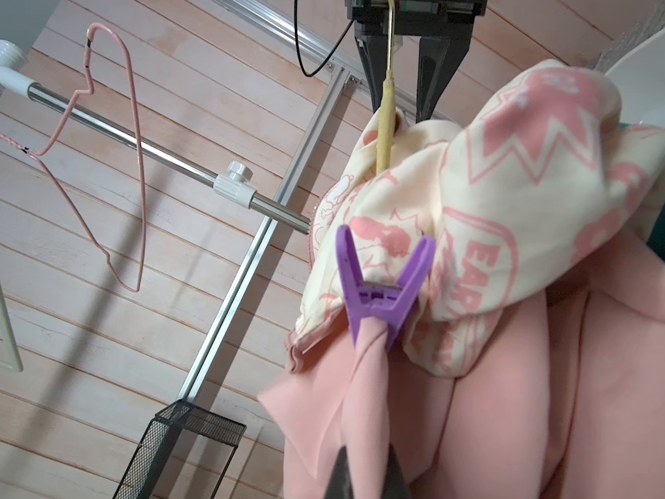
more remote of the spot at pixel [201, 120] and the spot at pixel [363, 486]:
The spot at pixel [201, 120].
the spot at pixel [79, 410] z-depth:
25.6 inches.
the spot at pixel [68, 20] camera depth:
30.3 inches.
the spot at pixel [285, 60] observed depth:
31.9 inches.
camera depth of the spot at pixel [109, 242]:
28.1 inches.
